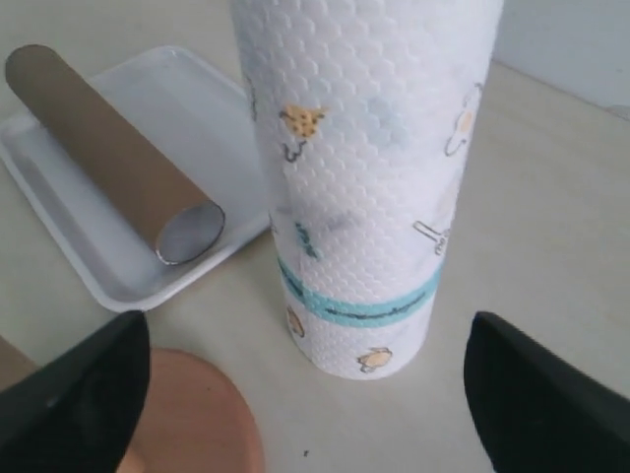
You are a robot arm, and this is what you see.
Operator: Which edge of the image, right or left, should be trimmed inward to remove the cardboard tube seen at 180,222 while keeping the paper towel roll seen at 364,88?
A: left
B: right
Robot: A: left
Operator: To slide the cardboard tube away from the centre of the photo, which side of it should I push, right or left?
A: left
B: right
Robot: B: right
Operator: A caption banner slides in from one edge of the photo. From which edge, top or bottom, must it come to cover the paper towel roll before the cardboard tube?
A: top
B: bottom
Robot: A: top
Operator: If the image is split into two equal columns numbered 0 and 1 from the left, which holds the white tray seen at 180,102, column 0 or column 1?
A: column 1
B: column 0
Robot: B: column 0
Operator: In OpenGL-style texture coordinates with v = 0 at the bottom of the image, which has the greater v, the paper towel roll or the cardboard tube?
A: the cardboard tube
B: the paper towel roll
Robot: B: the paper towel roll
